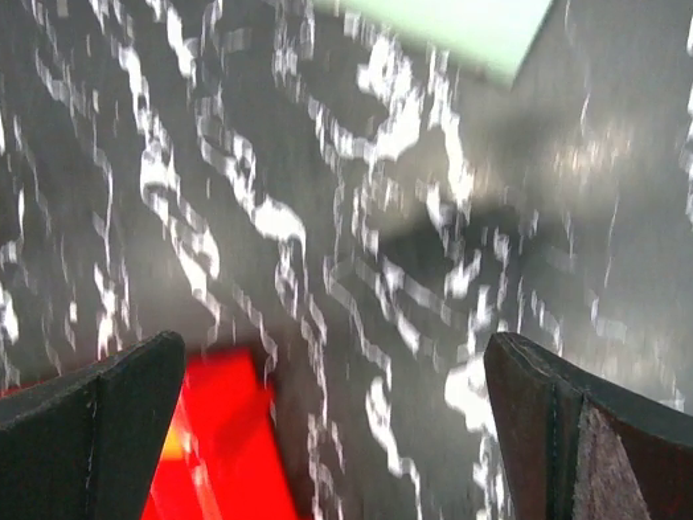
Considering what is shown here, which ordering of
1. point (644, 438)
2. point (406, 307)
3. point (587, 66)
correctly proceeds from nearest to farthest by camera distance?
point (644, 438) < point (587, 66) < point (406, 307)

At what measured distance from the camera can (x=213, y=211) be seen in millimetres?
294

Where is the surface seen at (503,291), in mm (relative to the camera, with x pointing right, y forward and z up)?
(77, 253, -16)

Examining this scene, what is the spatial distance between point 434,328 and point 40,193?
255mm

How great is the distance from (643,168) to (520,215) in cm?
5.6

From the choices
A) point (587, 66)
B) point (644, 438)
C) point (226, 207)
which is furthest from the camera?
point (226, 207)

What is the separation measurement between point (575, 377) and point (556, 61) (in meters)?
0.175

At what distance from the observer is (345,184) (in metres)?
0.268

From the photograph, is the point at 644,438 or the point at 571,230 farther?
the point at 571,230

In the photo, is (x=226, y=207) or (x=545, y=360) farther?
(x=226, y=207)

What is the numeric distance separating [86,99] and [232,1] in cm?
10.6

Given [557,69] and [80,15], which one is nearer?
[557,69]

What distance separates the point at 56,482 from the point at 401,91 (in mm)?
218

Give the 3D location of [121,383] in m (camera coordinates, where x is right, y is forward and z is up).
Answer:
(-0.046, 0.106, -0.025)

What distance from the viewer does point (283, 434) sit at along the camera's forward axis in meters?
0.305

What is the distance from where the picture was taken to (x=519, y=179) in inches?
9.55

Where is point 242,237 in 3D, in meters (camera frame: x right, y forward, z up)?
(-0.057, 0.291, 0.012)

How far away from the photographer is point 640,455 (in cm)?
7.1

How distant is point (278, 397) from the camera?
302mm

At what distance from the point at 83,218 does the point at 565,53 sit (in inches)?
11.04

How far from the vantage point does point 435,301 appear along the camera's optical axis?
0.264 meters

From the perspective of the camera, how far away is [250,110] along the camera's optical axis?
27.7 centimetres

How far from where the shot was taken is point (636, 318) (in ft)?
0.777
